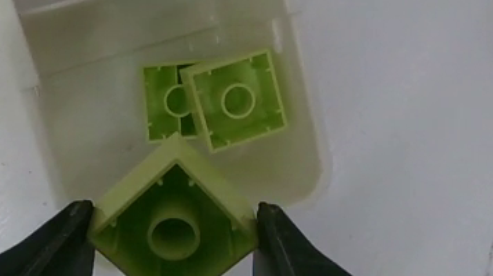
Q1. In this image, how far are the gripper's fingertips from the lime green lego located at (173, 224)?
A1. 4 mm

